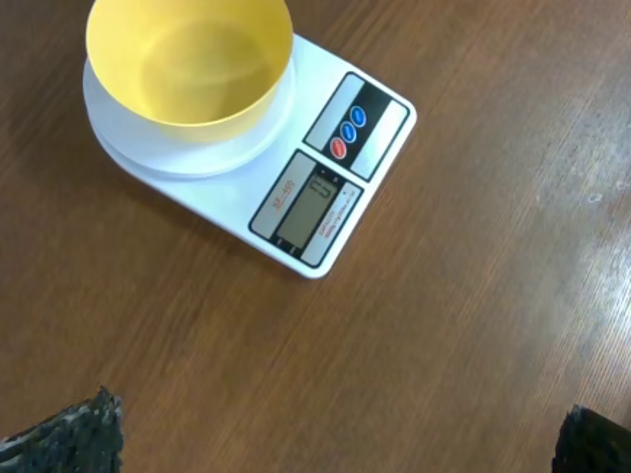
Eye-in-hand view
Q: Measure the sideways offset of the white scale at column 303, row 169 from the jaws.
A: 30 mm left
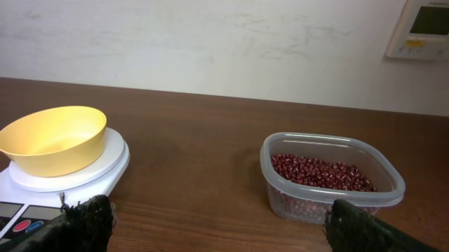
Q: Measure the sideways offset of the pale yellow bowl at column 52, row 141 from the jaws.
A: 252 mm left
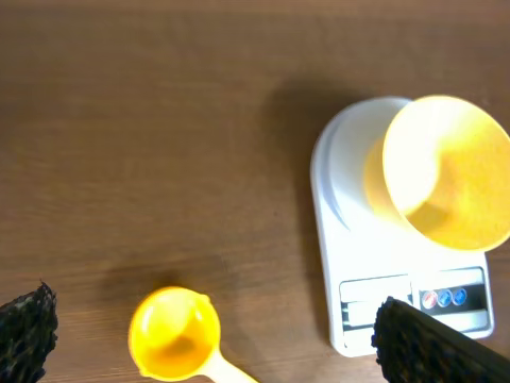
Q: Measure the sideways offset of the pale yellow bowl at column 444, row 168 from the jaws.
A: 196 mm right
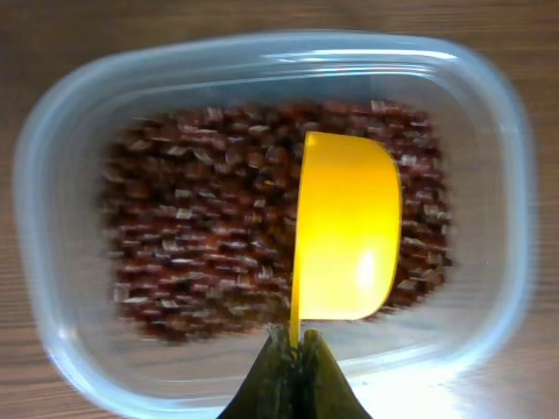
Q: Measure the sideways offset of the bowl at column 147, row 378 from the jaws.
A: 78 mm left
